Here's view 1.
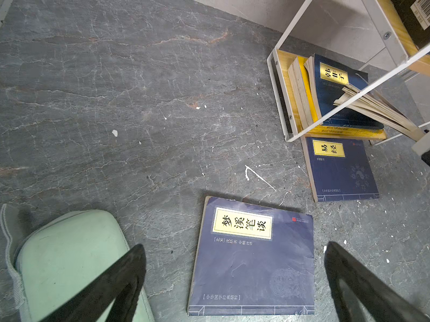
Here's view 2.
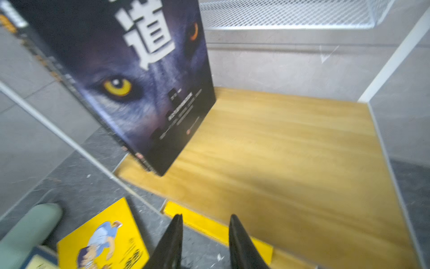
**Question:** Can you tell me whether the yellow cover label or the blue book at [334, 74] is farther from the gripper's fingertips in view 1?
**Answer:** blue book

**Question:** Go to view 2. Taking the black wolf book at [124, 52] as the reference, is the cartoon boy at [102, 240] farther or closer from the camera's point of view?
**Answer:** farther

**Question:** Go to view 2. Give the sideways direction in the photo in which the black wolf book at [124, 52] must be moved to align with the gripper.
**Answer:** right

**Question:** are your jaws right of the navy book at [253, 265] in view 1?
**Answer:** No

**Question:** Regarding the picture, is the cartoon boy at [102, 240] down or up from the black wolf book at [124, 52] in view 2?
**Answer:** down

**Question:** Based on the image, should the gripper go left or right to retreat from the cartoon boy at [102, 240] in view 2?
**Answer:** right

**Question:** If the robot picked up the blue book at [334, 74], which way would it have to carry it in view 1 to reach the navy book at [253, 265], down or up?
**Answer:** down

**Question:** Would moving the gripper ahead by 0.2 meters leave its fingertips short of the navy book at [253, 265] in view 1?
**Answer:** No

